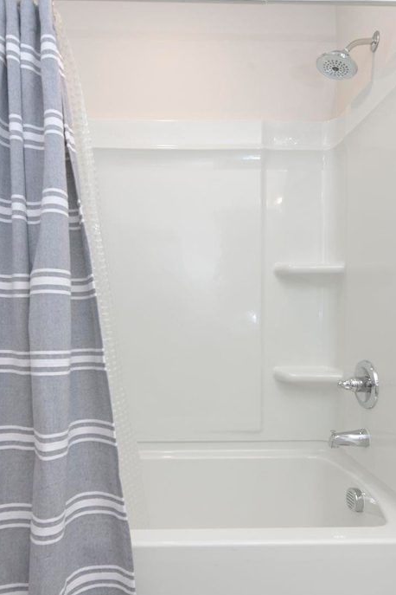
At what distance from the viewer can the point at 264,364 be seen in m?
1.92

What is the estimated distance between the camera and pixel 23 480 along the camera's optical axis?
105 centimetres

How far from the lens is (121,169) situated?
6.24ft

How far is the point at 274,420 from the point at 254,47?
156 cm

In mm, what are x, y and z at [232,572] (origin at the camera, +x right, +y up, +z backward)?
(84, -680, -1158)

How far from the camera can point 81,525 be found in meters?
1.10

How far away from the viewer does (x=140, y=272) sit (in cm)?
190

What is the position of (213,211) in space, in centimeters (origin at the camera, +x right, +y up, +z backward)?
(6, 34, -192)

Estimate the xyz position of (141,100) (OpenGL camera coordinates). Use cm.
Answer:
(-24, 83, -204)

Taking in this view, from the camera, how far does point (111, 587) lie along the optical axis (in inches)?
43.9

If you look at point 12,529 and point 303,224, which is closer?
point 12,529

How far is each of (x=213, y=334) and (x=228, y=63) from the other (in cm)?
115

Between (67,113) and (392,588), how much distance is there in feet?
4.66

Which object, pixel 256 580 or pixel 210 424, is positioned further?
pixel 210 424

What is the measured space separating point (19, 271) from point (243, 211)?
1085mm

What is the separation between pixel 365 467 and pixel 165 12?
1.96m

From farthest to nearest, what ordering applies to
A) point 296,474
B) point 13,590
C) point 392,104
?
point 296,474, point 392,104, point 13,590

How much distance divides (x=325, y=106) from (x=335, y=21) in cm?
37

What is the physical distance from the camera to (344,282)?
1824 millimetres

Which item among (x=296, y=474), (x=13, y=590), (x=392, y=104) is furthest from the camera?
(x=296, y=474)

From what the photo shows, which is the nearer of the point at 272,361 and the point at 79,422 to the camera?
the point at 79,422

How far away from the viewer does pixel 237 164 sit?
6.30 feet

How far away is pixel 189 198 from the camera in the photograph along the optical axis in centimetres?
192
